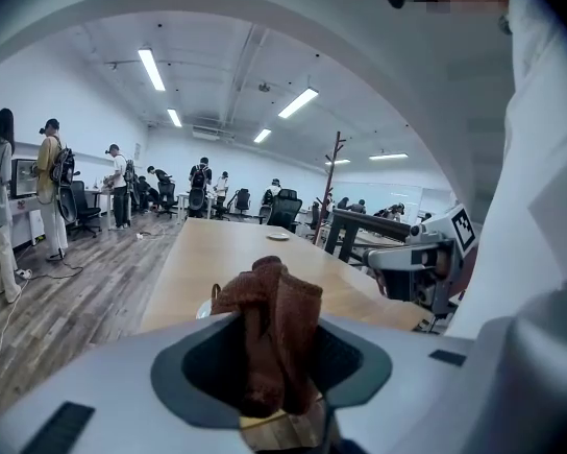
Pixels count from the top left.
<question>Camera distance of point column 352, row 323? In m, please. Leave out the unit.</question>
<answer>0.07</answer>
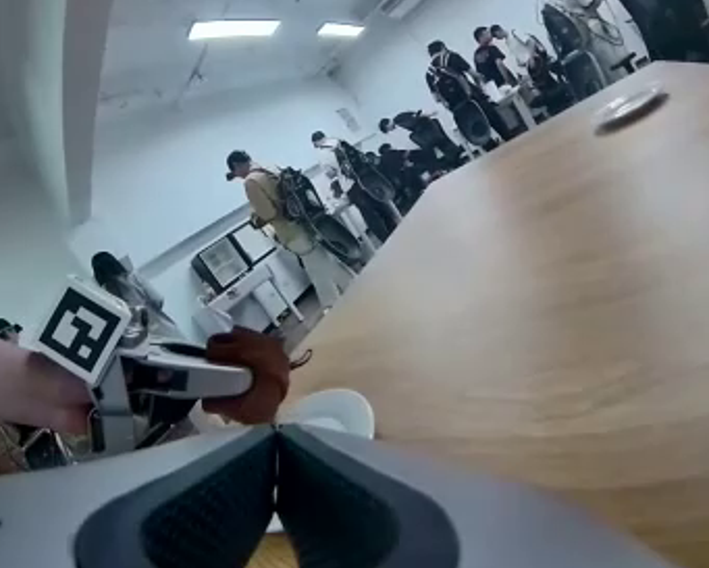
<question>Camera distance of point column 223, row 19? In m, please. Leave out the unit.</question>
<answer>2.01</answer>
